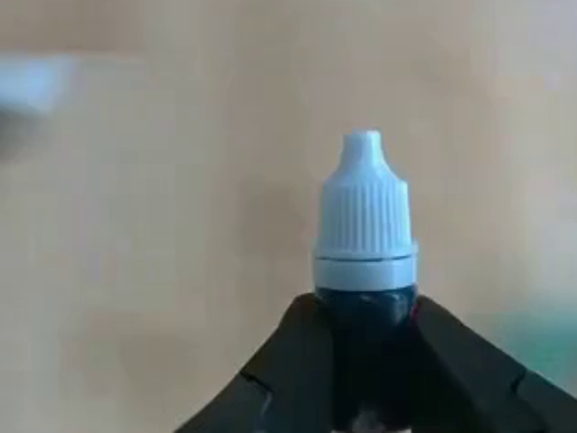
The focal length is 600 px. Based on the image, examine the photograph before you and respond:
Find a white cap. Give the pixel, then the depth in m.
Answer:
[364, 231], 0.093 m

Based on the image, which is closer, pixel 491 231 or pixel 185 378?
pixel 185 378

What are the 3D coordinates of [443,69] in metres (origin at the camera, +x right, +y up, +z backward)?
(0.078, 0.074, -0.299)

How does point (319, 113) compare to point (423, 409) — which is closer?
point (423, 409)

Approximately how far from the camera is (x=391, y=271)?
0.305 ft

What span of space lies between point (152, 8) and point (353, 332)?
0.223 metres

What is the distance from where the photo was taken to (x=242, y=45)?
27.9 cm

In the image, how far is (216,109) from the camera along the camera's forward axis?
0.273 meters

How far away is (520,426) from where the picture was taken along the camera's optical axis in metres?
0.062

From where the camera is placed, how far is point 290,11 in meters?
0.286

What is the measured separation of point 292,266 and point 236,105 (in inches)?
3.04

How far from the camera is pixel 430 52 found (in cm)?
29.8

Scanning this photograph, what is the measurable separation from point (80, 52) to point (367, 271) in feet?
0.705

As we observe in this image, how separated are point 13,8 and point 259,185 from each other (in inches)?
5.04

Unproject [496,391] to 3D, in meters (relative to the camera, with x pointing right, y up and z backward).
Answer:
(0.025, -0.021, -0.070)

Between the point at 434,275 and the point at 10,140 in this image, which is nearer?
the point at 10,140

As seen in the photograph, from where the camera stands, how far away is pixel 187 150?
26.9 cm

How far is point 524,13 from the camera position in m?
0.312
